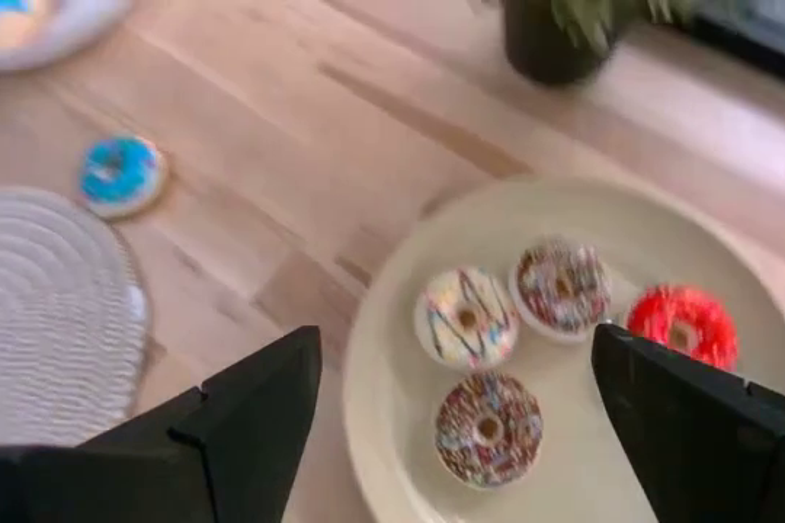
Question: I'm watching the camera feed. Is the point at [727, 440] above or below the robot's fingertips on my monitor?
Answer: below

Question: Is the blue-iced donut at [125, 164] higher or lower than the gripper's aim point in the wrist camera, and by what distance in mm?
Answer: 15 millimeters up

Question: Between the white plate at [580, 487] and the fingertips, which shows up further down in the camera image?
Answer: the white plate at [580, 487]

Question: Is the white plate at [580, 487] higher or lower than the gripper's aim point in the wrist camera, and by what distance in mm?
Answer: 122 millimeters down

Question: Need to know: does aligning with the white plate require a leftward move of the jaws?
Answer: no

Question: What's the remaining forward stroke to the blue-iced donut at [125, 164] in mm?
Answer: 171 millimeters

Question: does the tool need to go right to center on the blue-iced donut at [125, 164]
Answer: no

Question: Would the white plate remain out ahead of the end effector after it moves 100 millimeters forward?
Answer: no

